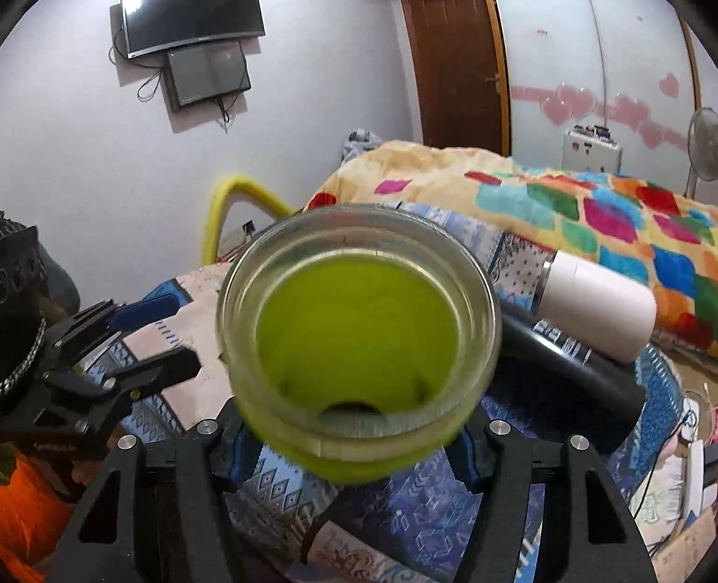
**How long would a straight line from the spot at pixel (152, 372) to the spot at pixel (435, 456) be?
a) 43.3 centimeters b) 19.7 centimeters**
b

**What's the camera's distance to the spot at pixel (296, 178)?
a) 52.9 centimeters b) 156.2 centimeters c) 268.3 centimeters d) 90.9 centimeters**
b

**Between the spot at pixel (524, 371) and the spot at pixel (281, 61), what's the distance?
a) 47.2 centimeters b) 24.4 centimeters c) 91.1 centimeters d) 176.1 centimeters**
d

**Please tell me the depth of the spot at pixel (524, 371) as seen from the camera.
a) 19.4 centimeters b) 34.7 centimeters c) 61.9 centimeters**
a

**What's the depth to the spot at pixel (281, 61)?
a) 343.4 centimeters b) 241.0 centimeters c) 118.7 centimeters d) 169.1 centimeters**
c

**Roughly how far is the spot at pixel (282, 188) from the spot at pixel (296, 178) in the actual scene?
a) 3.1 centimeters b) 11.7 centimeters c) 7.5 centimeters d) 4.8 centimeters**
b

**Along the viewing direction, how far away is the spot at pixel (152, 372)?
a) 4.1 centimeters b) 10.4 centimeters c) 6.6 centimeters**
b

